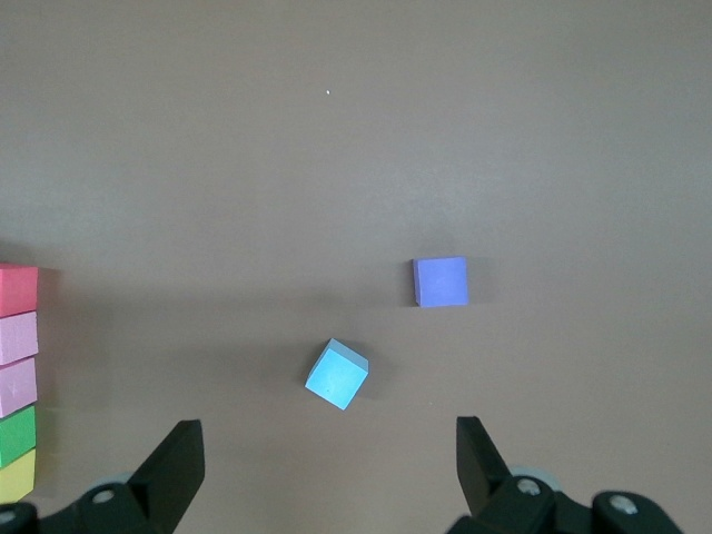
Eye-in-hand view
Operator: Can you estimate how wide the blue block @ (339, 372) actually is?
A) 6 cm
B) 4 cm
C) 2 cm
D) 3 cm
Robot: A
